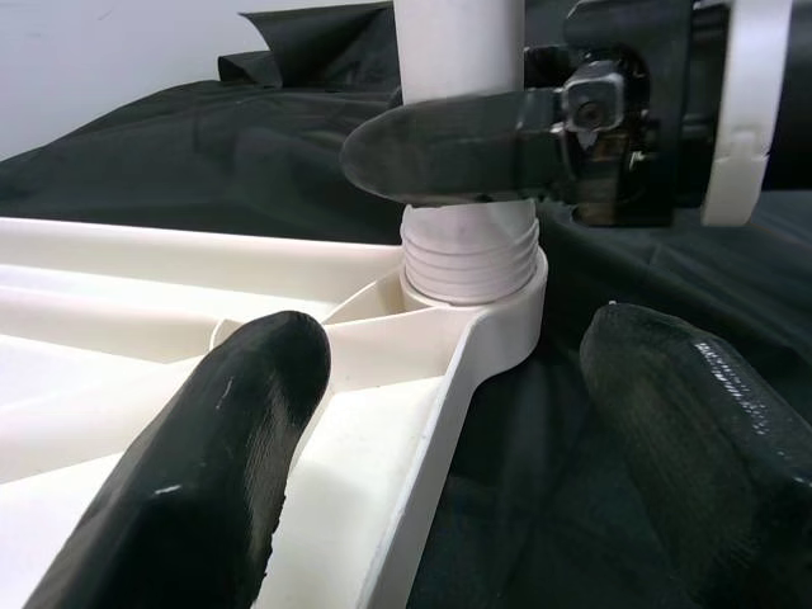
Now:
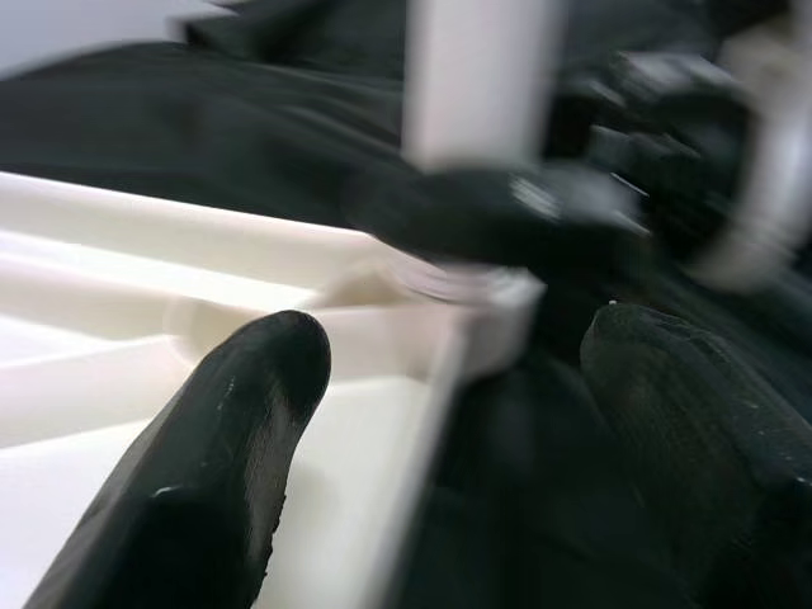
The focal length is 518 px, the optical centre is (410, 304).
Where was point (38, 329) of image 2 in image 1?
[96, 358]
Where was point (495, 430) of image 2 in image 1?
[512, 426]
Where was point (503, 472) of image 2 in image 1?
[518, 466]
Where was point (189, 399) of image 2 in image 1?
on the gripper
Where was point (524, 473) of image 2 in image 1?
[539, 467]
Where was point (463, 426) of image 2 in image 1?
[480, 424]
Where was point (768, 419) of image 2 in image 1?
on the gripper
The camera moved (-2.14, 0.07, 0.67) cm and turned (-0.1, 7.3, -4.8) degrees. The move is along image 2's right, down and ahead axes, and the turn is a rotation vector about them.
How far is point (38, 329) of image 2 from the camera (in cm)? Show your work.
Same point in image 1: (96, 358)
Lens distortion: small
With the camera's turn undone = (96, 358) rotated by (0.1, -7.3, 4.8) degrees = (-6, 330)
Shift in x = -6 - 38 = -44 px
Pixels from centre = -6 - 410 = -416 px
Depth = (focal length * move right - pixels from centre * move ahead) / shift = (518 * (-2.14) - (-416) * 0.67) / (-44) = (-1108.52 - (-278.72)) / (-44) = -829.8 / (-44) = 18.9 cm
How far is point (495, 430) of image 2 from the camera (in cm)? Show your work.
Same point in image 1: (512, 426)
Lens distortion: small
With the camera's turn undone = (512, 426) rotated by (0.1, -7.3, 4.8) degrees = (435, 428)
Shift in x = 435 - 495 = -60 px
Pixels from centre = 435 - 410 = 25 px
Depth = (focal length * move right - pixels from centre * move ahead) / shift = (518 * (-2.14) - 25 * 0.67) / (-60) = (-1108.52 - 16.75) / (-60) = -1125.27 / (-60) = 18.8 cm
